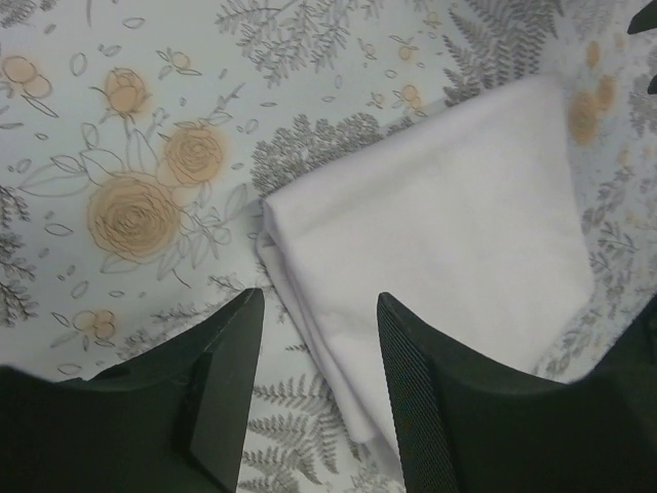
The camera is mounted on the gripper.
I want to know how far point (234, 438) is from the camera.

10.5 centimeters.

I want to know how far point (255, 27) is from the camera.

20.2 centimeters.

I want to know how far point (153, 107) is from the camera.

18.4 centimeters.

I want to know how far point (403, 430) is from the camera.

9.7 centimeters.

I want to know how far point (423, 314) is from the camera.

24.4 centimeters.

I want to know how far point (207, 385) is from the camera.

8.1 centimeters.

